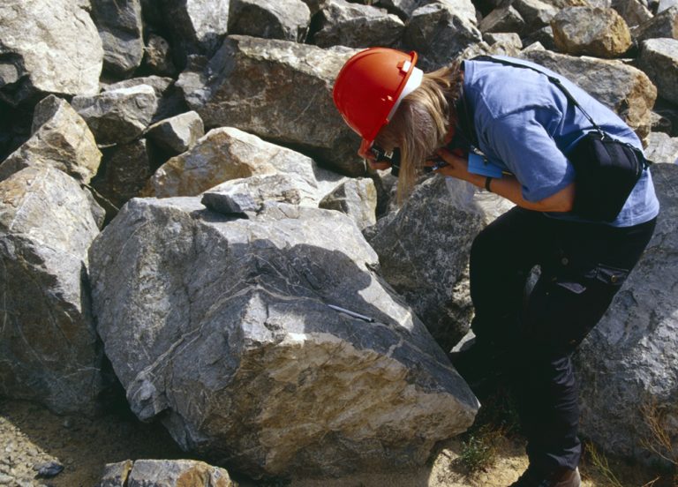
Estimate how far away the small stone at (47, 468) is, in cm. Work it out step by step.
Edge pixels: (36, 473), (64, 466)
True span: about 16.0 cm
Apparent span = sqrt((64 - 36)^2 + (473 - 466)^2) = 29 px
Focal length: about 690 px
Distance = focal length * true span / apparent span = 690 * 16.0 / 29 = 380.7 cm
